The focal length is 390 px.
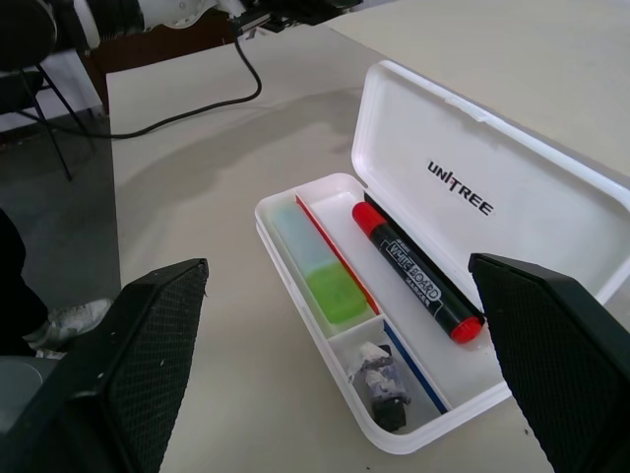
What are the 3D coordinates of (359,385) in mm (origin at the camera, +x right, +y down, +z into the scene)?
(25, 78, 202)

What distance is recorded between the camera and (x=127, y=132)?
45.1 cm

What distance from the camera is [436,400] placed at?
0.19 metres

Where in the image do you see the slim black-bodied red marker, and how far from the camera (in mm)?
(415,271), 237 mm

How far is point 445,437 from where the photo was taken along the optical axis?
184mm

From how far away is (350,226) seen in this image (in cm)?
29.5

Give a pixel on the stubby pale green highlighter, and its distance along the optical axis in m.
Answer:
(317, 273), 0.246 m

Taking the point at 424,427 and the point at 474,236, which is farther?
the point at 474,236

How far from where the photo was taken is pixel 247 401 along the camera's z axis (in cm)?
20.8

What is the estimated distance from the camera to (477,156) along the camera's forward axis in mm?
204

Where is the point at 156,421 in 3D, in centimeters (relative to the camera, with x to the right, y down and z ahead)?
(-2.8, 3.3, 6.9)

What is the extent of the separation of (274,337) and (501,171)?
0.513 feet

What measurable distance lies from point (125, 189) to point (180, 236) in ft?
0.33

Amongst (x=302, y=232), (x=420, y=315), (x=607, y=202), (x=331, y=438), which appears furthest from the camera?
(x=302, y=232)

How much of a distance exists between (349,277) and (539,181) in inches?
4.53

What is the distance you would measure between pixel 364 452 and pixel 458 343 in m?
0.08

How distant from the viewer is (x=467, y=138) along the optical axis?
20.7cm

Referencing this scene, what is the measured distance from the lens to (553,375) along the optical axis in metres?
0.07

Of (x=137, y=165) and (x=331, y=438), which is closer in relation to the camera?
(x=331, y=438)
